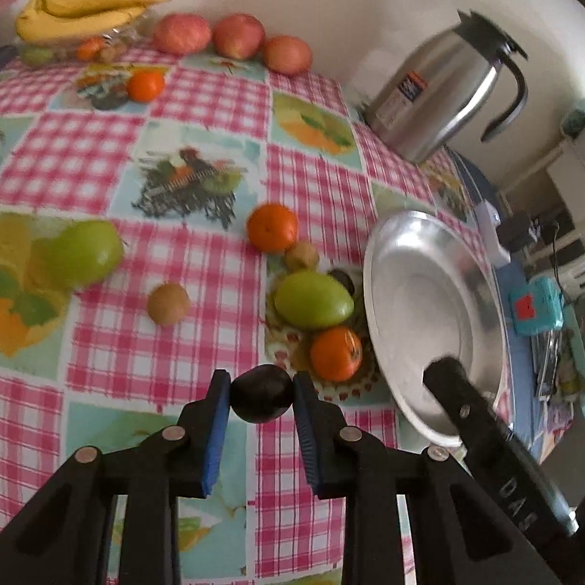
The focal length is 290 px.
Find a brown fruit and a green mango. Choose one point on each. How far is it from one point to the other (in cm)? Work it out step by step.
Brown fruit: pixel (169, 302), depth ≈ 16.2 cm
Green mango: pixel (309, 300), depth ≈ 18.2 cm
Gap in the image plane ≈ 8.3 cm
Depth gap = 18.2 - 16.2 = 2.0 cm
Straight-line distance = √(gap in the image plane² + depth gap²) = √(8.3² + 2.0²) = 8.5 cm
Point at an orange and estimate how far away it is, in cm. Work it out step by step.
Location: (272, 223)
Opposite edges: (246, 228), (297, 228)
Size in pixels = 297 - 246 = 51 px
True size ≈ 3.6 cm
Depth = focal length · true size / size in pixels = 290 · 3.6 / 51 = 20.5 cm
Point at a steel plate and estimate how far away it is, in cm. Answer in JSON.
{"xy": [431, 302], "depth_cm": 26.6}
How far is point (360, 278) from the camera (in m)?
0.241
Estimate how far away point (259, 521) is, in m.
0.148
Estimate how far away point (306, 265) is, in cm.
20.5
